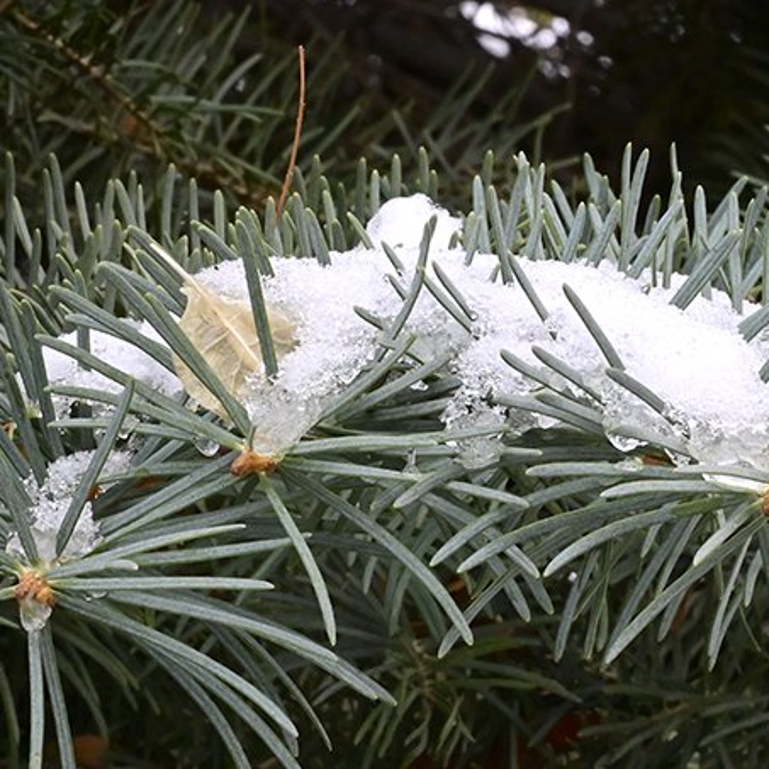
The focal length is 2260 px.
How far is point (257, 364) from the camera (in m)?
0.482
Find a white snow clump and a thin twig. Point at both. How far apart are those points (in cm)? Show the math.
White snow clump: pixel (511, 326), depth: about 48.9 cm
Thin twig: pixel (296, 133), depth: about 56.6 cm
Gap in the image plane: about 7.3 cm
Depth gap = 56.6 - 48.9 = 7.7 cm
Distance = sqrt(gap in the image plane^2 + depth gap^2) = sqrt(7.3^2 + 7.7^2) = 10.6 cm
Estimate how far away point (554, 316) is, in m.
0.491
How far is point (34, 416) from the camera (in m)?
0.496
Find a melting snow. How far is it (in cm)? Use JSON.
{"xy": [111, 357], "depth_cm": 51.5}
